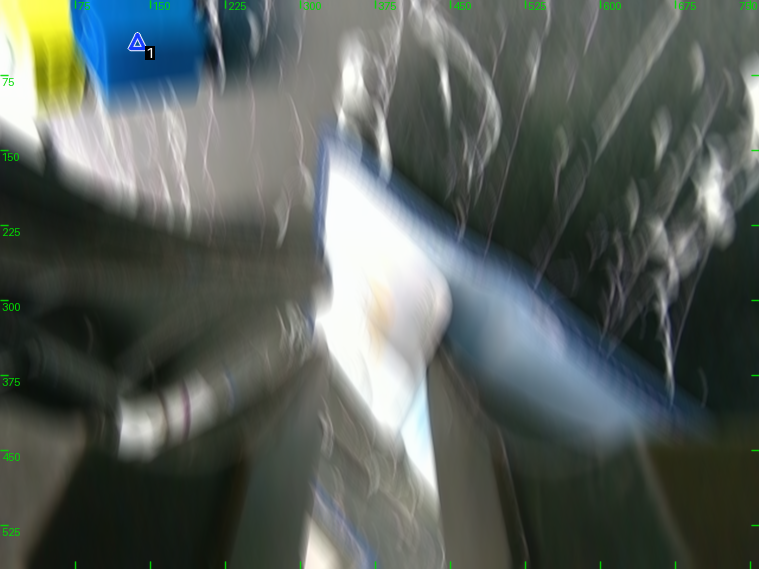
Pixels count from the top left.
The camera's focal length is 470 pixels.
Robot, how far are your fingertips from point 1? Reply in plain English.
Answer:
roughly 14.3 centimeters
